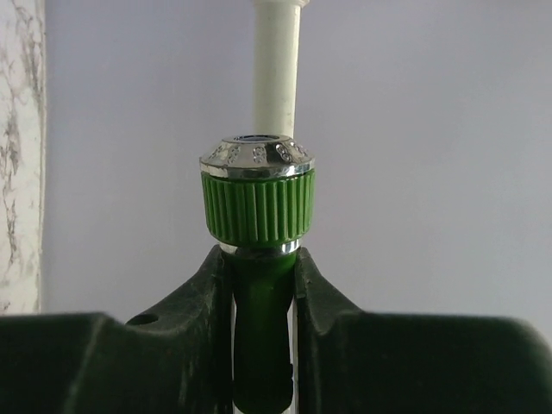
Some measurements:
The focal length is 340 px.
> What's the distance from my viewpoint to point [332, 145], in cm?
Looks like 69.4 centimetres.
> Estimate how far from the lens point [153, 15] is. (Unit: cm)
Around 67.8 centimetres.
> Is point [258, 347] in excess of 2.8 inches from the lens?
Yep
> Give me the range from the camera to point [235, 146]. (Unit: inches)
Looks like 4.3 inches.
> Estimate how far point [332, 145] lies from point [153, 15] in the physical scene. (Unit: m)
Close to 0.447 metres.
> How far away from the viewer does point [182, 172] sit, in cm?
I'd estimate 66.7 centimetres.
